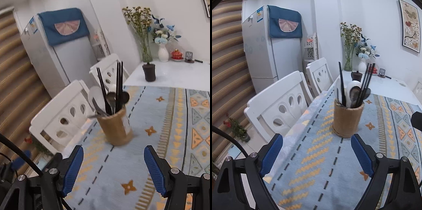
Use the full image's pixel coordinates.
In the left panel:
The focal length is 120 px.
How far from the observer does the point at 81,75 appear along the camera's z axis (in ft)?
3.94

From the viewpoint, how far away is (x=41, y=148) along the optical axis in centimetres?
136.1

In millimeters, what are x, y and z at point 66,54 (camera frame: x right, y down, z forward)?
(-375, -496, 1013)

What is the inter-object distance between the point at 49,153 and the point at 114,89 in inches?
50.65

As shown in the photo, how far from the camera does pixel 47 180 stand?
0.06 metres

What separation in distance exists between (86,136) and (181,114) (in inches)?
15.04

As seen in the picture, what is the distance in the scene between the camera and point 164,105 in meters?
0.46

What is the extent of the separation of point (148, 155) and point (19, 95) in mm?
1570

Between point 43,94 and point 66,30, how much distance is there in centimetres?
91.3

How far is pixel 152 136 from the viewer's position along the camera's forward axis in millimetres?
357

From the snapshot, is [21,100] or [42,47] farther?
[21,100]

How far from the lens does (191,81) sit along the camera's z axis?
547 millimetres

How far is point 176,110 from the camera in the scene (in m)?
0.40

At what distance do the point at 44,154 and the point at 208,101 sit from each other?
6.042ft

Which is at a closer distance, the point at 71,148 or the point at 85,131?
the point at 71,148

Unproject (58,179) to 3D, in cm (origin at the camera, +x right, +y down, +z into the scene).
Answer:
(-3.4, 5.1, 6.5)

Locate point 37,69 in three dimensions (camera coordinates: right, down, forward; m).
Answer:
(-0.809, -0.442, 1.187)

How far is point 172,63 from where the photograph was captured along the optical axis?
32.68 inches

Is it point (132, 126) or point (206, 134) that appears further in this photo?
point (132, 126)

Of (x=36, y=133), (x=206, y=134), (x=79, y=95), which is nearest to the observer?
(x=206, y=134)

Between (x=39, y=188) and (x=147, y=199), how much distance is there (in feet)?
0.88

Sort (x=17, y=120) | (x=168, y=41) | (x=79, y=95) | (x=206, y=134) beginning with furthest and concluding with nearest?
(x=17, y=120)
(x=168, y=41)
(x=79, y=95)
(x=206, y=134)

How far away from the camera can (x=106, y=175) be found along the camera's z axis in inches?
11.67
